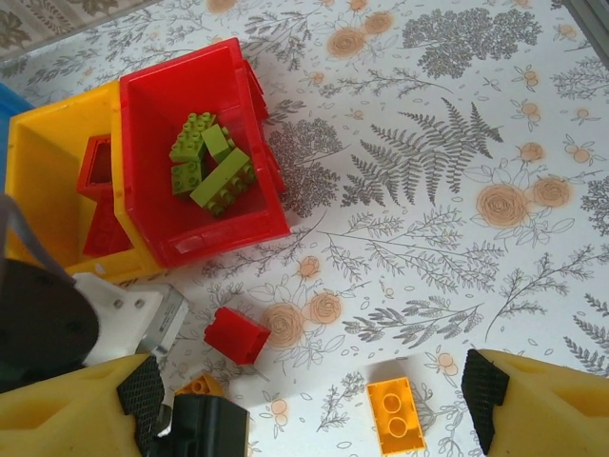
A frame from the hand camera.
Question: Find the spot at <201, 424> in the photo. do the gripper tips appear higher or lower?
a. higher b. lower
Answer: a

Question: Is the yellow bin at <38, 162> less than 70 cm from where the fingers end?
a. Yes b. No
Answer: a

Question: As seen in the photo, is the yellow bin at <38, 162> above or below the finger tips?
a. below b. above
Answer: b

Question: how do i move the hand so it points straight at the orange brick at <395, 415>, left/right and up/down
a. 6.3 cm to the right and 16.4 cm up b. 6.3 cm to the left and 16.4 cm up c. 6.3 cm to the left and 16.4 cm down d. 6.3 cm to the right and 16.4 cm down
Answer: d

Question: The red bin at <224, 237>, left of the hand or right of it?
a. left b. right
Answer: a

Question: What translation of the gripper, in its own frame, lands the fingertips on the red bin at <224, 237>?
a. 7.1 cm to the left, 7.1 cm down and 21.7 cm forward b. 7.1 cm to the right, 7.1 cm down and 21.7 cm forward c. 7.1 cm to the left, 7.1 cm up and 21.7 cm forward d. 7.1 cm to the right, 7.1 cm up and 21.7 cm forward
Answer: a

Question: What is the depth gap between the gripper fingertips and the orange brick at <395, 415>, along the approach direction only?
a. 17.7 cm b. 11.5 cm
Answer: b

